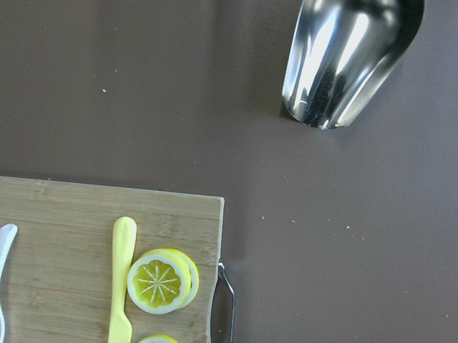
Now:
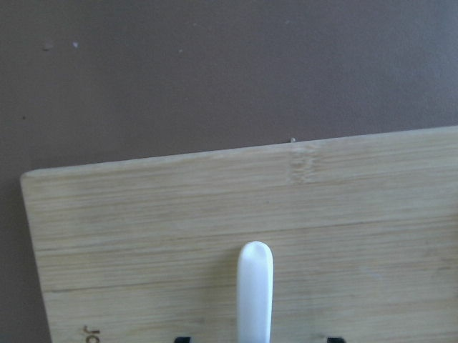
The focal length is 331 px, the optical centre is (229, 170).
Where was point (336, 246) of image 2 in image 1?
[49, 234]
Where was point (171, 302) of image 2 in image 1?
out of view
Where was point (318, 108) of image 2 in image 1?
[62, 165]
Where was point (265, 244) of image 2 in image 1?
[15, 225]
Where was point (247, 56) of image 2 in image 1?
[34, 134]
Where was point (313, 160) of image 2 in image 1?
[44, 190]
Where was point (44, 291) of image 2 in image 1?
out of view
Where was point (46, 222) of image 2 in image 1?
out of view
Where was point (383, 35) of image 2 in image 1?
[96, 136]
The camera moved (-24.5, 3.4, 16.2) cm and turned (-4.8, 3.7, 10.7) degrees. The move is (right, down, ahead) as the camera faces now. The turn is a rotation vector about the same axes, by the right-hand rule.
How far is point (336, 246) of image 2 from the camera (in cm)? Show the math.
Same point in image 1: (49, 234)
Lens distortion: small
Without the rotation = (49, 234) rotated by (4.8, -3.7, -10.7) degrees = (37, 242)
Disparity in x = 37 − 336 = -299 px
Pixels from centre = 37 − 229 = -192 px
Depth = (focal length × move right − pixels from centre × move ahead) ÷ disparity = (331 × (-24.5) − (-192) × 16.2) ÷ (-299) = (-8109.5 − (-3110.4)) ÷ (-299) = -4999.1 ÷ (-299) = 16.7 cm
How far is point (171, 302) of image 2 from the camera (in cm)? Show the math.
Same point in image 1: out of view, so can't triangulate
Estimated depth ≈ 17.3 cm
